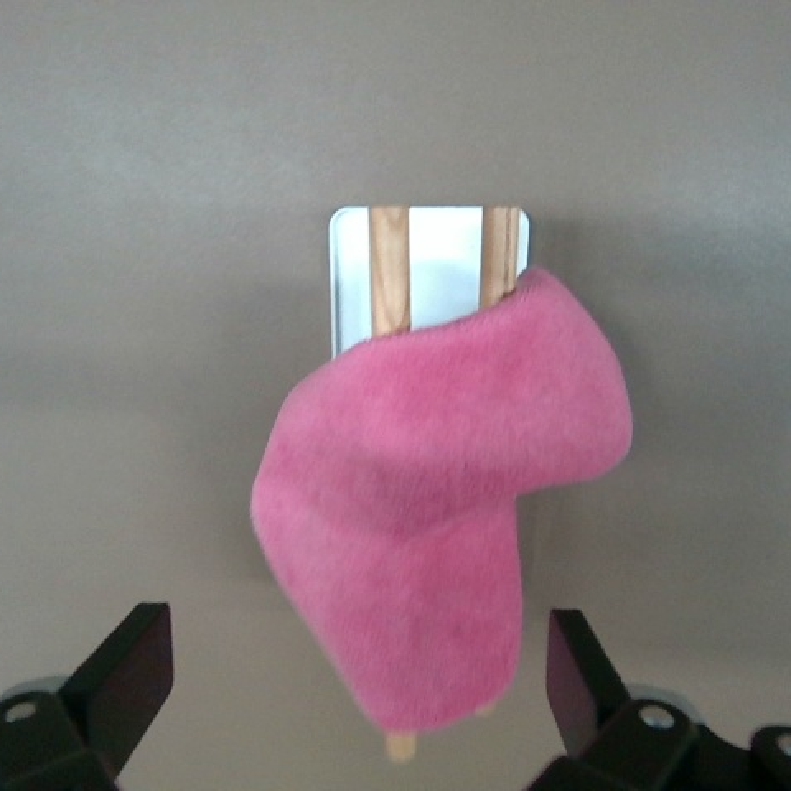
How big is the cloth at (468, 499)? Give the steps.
Real span ≈ 17.7 cm
Edges: (290, 599), (630, 410)
Apparent span = sqrt((630 - 290)^2 + (599 - 410)^2) = 389 px
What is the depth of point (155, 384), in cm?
37.3
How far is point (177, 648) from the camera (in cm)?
42.6
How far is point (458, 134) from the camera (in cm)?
33.2
